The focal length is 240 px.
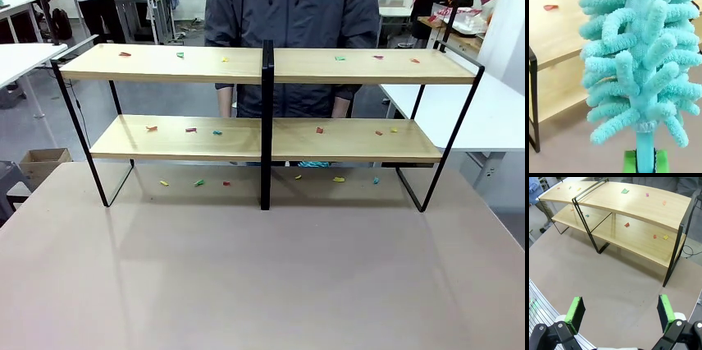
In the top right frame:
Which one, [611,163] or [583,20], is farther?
[611,163]

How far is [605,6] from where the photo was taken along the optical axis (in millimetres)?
113

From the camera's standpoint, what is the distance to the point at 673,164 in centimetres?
67.1

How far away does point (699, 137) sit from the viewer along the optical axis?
2.469 ft

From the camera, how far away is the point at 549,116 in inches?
19.07

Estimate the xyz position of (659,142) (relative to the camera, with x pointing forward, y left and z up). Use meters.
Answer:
(0.703, -0.133, -0.172)

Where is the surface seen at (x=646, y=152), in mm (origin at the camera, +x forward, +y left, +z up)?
(122, -16, -35)

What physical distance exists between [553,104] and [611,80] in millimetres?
414

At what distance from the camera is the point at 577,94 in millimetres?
536

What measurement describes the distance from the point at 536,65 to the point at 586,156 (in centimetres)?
37.2

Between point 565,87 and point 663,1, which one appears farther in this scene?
point 565,87

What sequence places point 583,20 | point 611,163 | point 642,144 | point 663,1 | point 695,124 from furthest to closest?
point 695,124 → point 611,163 → point 583,20 → point 642,144 → point 663,1

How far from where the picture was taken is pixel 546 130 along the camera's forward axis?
0.63 metres

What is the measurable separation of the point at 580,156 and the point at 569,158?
0.108 feet

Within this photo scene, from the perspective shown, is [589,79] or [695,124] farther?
[695,124]

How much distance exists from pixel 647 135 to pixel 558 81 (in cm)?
45.0

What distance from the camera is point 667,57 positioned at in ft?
0.36

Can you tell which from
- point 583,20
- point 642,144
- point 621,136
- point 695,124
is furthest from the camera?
point 695,124

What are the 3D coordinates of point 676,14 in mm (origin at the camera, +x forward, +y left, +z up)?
(109, -29, 36)

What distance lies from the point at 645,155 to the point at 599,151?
0.54 m

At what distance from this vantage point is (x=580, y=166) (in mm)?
597

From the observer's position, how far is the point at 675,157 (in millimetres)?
686

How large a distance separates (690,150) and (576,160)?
0.36 metres
